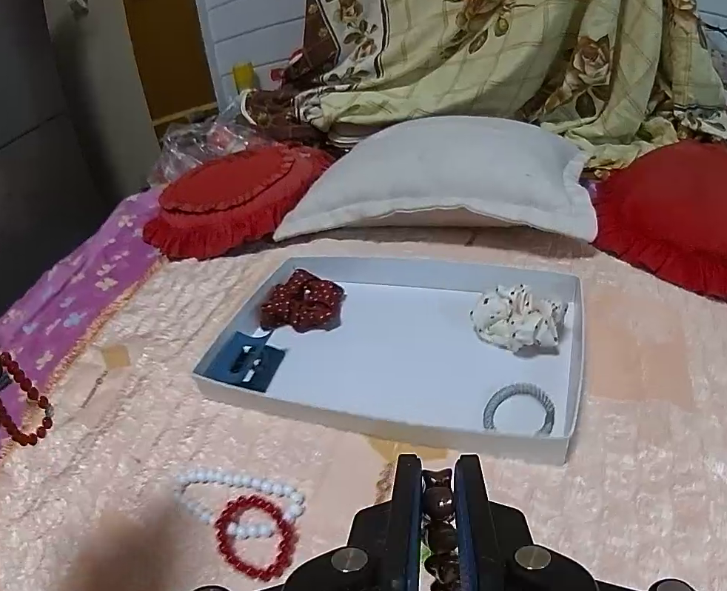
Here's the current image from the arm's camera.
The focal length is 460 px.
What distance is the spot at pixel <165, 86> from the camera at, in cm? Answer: 140.6
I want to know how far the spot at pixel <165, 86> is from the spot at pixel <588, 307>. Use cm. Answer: 156.7
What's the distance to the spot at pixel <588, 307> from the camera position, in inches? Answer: 16.5
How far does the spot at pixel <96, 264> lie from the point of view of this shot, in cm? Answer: 79.0
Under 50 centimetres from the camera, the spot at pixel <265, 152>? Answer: No.
